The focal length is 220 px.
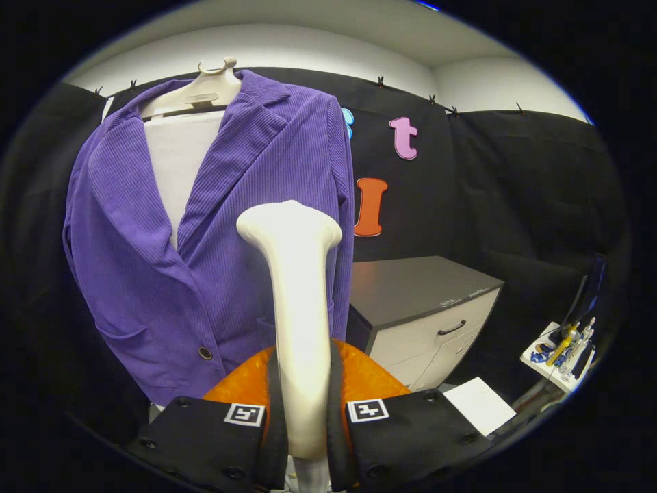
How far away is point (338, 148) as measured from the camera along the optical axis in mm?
284

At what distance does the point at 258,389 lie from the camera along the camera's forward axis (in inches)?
3.05

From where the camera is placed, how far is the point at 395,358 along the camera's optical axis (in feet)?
1.373

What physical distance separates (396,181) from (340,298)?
93.9 cm

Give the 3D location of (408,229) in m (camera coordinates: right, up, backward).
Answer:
(0.438, 0.111, -1.164)

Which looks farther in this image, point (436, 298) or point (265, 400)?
point (436, 298)

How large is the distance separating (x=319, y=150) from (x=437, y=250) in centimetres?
122.2

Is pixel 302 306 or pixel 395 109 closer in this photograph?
pixel 302 306

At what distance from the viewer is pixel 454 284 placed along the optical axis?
542mm

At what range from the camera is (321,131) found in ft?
0.888

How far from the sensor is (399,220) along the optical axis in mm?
1132

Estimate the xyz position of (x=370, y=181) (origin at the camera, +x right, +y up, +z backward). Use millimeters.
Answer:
(207, 360, -1027)

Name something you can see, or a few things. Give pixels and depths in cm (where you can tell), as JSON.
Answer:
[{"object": "pale hanger", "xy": [209, 85]}, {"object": "grey cabinet", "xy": [431, 308], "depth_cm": 40.8}, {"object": "jacket", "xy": [205, 226], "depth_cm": 22.3}]

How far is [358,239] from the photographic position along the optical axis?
3.535ft

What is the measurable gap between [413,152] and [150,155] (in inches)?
47.61

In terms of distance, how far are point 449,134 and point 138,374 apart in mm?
1796

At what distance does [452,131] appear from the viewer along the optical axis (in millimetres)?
1147

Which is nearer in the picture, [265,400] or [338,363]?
[265,400]
